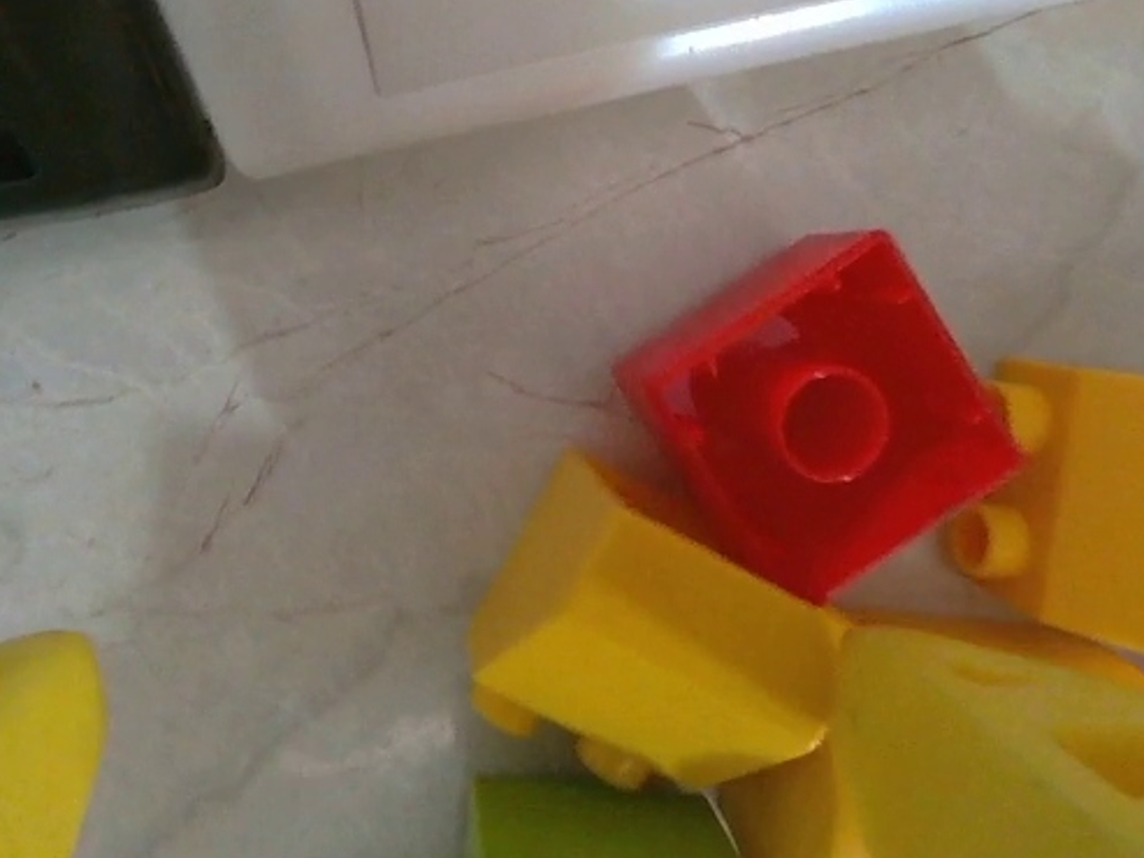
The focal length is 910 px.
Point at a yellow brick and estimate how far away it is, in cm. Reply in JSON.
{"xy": [623, 634], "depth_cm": 9.2}
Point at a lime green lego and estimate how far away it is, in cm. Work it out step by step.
Location: (541, 831)
Edge pixels: (469, 832), (725, 832)
Apparent size = 725 - 469 = 256 px
True size ≈ 3.2 cm
Depth = focal length × true size / apparent size = 910 × 3.2 / 256 = 11.4 cm
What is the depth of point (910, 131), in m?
0.120
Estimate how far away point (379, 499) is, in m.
0.121
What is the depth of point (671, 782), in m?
0.121
